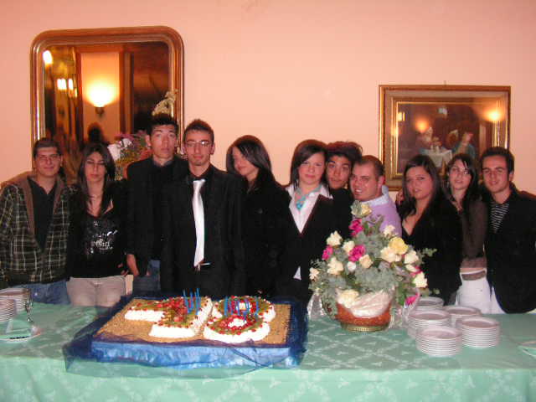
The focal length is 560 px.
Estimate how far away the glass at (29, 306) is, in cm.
272.1
